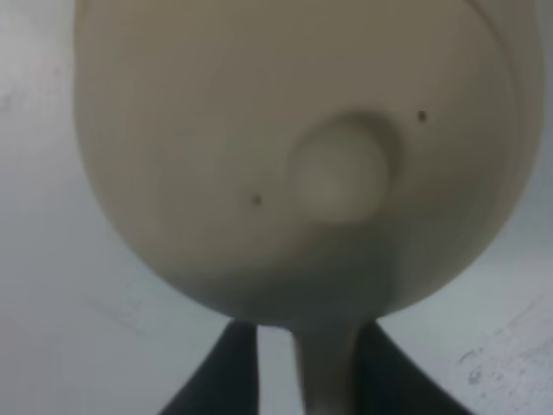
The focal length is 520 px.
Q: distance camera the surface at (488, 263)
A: 17.0 centimeters
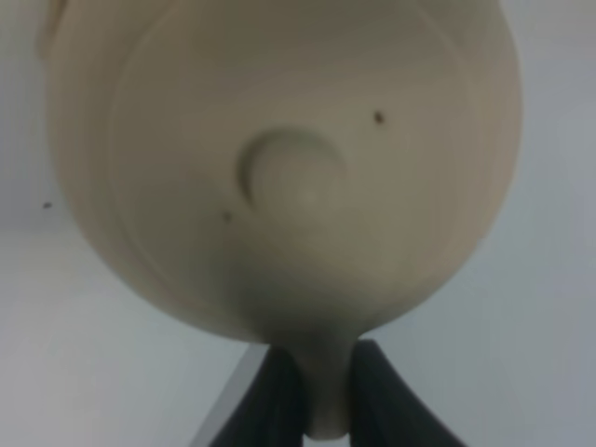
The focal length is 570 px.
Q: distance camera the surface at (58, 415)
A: 29.0 centimeters
